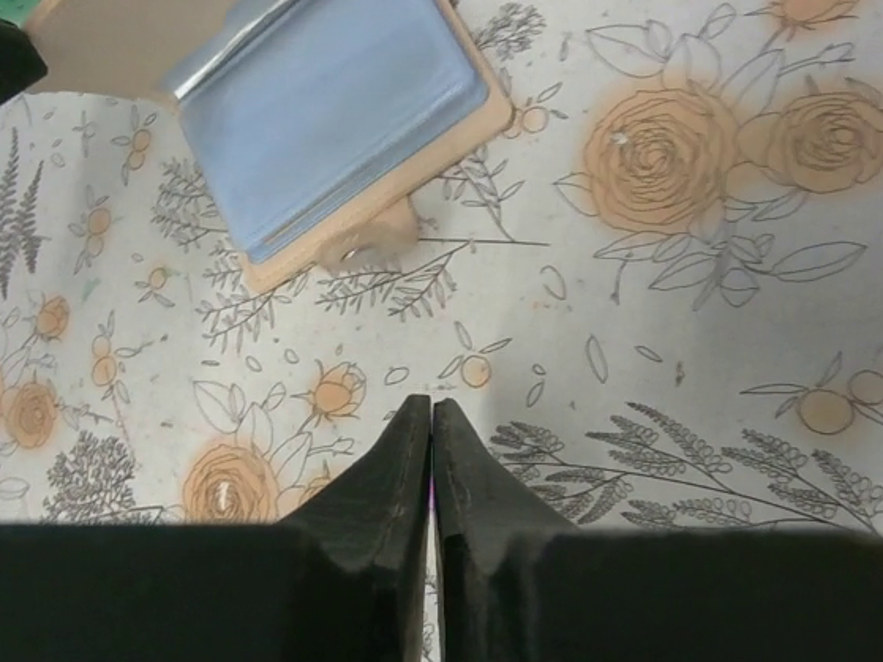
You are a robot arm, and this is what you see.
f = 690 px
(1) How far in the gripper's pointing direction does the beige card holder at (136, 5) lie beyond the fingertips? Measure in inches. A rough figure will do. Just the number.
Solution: 4
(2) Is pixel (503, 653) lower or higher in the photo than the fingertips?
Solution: lower
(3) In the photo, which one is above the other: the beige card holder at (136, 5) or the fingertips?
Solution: the beige card holder at (136, 5)
